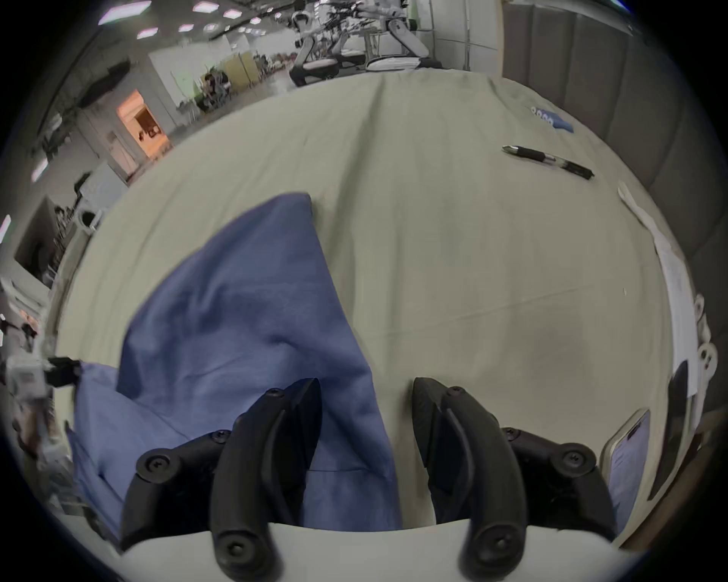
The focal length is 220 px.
Input: Tell me the distance between the camera and the spot at column 394, row 116.
Output: It's roughly 206 mm from the lens.
Input: Distance of the spot at column 174, row 293 from the lens?
Output: I'd estimate 134 mm.
Input: How far is the spot at column 394, row 116 away from the spot at column 433, row 141?
Output: About 79 mm.
